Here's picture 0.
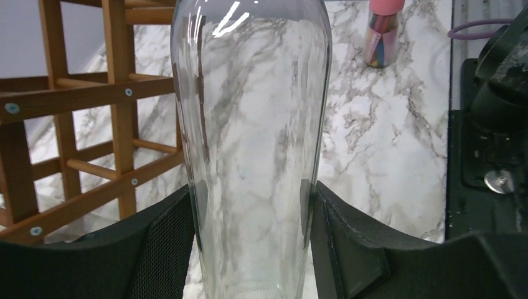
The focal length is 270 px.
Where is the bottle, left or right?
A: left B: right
B
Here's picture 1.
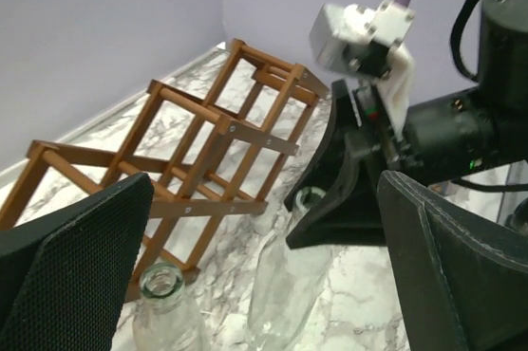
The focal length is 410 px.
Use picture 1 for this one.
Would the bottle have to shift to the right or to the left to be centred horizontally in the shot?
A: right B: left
A
